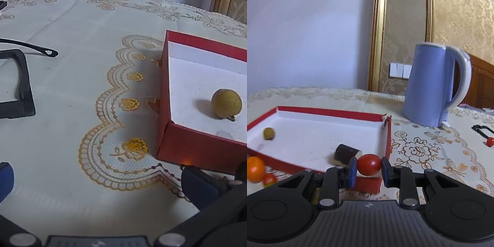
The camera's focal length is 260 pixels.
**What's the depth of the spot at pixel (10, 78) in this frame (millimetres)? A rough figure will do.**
229 millimeters

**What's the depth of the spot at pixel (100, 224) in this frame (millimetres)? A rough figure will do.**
135 millimeters

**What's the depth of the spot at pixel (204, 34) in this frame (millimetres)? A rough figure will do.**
421 millimeters

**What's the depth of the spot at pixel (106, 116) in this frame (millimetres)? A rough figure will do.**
210 millimeters

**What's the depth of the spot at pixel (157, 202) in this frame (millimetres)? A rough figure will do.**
152 millimeters

